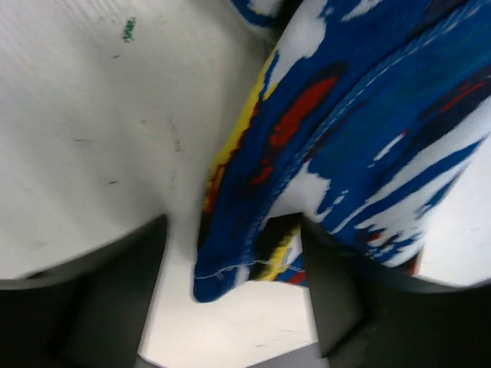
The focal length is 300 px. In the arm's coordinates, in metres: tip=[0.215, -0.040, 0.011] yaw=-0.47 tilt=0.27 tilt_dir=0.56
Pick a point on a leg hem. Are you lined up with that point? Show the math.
Leg hem: at (253, 231)
Going straight down, the gripper lands at: (232, 221)
Error right in the image: about 0.010 m
Error up in the image: about -0.006 m
Image right, in the arm's axes = (cos(yaw), sin(yaw)) = (cos(-0.47), sin(-0.47)) = (0.892, -0.453)
Image up, in the arm's axes = (-sin(yaw), cos(yaw)) = (0.453, 0.892)
Move = error right * image right + error up * image up = 0.010 * (0.892, -0.453) + (-0.006) * (0.453, 0.892) = (0.006, -0.010) m
New position = tip + move = (0.215, -0.040) + (0.006, -0.010) = (0.221, -0.050) m
Length of the move = sqrt(0.006^2 + (-0.010)^2) = 0.012 m
Lined up (within 0.02 m)? 0.012 < 0.02, so yes
